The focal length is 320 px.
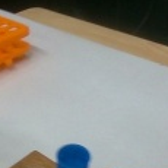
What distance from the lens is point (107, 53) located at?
50.9 cm

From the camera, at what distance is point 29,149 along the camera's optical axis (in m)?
0.330

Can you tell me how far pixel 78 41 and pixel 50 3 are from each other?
4.278 feet

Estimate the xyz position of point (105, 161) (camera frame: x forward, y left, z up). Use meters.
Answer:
(0.310, -0.022, -0.077)

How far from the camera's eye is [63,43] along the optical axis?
54.8 cm

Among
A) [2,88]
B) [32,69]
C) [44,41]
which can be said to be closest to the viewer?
[2,88]

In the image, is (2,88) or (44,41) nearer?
(2,88)

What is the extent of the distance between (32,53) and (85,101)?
0.538ft

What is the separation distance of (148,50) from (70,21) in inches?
7.96

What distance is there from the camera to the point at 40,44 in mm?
548

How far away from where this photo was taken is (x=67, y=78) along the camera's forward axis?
1.481 feet

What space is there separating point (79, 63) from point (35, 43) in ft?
0.352

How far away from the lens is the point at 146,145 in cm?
32.6

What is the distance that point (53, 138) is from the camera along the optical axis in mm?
345

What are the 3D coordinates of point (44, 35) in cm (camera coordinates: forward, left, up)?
(57.8, 6.9, 8.4)

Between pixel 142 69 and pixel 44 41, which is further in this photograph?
pixel 44 41

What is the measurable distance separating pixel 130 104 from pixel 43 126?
0.362 ft

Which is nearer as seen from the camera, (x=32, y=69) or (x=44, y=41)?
(x=32, y=69)

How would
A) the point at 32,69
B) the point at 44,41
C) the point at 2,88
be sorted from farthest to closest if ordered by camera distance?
the point at 44,41, the point at 32,69, the point at 2,88

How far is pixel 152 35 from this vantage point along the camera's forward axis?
1.738 meters

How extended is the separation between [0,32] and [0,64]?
4.6cm

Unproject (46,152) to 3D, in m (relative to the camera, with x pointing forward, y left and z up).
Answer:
(0.326, 0.039, -0.071)

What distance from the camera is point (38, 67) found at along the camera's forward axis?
1.575 feet
